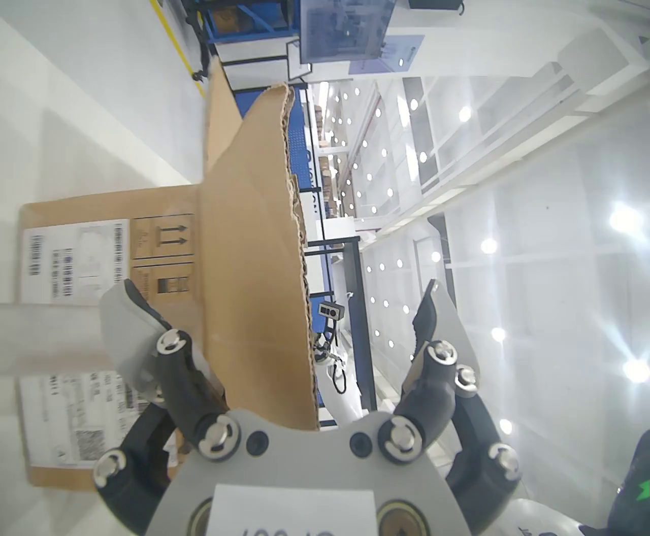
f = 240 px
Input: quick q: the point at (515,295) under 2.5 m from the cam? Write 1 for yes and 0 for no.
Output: 0
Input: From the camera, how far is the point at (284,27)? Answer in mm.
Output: 2418
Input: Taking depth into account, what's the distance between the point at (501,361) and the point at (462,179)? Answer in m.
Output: 3.326
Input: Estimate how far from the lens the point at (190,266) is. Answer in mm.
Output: 173
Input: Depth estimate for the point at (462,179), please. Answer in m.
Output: 4.270
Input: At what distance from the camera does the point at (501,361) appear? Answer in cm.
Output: 419.6
